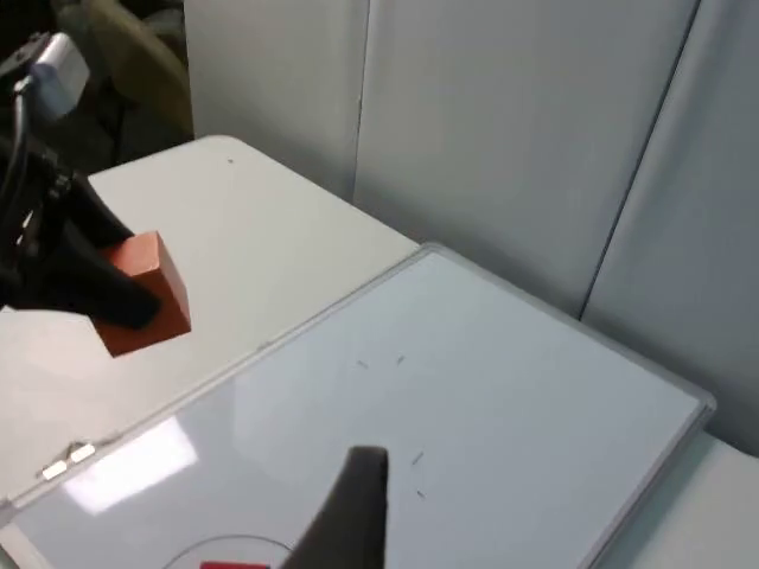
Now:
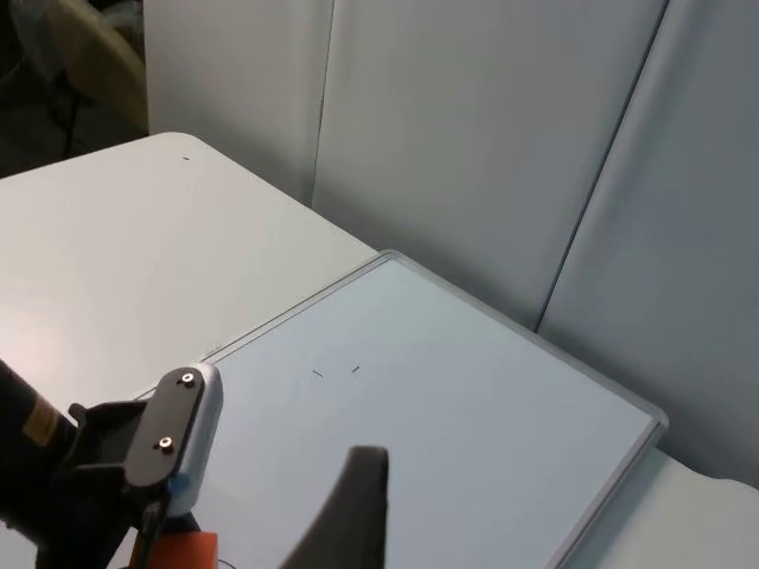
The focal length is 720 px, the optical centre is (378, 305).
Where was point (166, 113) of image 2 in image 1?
[210, 117]
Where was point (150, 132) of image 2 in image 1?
[195, 136]
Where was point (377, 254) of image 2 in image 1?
[419, 247]
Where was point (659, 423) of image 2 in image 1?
[707, 407]
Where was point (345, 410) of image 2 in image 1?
[391, 401]
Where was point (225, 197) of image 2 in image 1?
[269, 197]
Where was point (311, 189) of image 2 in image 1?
[352, 185]
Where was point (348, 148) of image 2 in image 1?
[386, 144]
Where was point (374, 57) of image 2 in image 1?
[409, 54]
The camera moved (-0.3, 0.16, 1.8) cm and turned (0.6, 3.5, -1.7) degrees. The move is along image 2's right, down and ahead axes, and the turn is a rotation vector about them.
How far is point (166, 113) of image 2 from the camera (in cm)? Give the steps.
Same point in image 1: (210, 117)
Lens distortion: small
Corrected for the turn = (210, 117) rotated by (-0.6, -3.5, 1.7) degrees = (169, 116)
Disparity in x = 169 − 166 = 3 px, too small to triangulate
Depth ≈ 121.9 cm
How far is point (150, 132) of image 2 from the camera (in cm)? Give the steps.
Same point in image 1: (195, 136)
Lens distortion: small
Corrected for the turn = (195, 136) rotated by (-0.6, -3.5, 1.7) degrees = (153, 135)
Disparity in x = 153 − 150 = 3 px, too small to triangulate
Depth ≈ 127.9 cm
